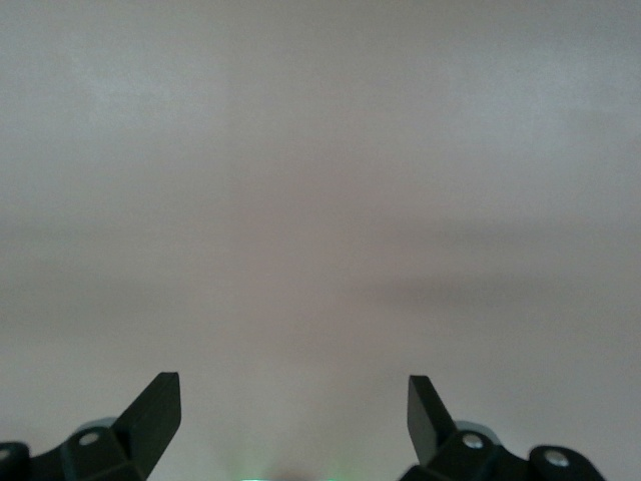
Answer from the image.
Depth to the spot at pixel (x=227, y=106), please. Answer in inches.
roughly 20.3 inches
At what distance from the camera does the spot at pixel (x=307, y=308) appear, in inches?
roughly 23.3 inches
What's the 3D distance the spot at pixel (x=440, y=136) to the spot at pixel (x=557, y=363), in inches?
roughly 16.5 inches
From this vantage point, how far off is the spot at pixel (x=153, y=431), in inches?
roughly 5.0 inches
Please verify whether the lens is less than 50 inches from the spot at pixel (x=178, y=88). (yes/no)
yes
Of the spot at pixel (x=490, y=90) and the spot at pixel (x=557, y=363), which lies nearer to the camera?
the spot at pixel (x=490, y=90)
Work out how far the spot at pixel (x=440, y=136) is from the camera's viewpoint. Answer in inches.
roughly 21.0 inches
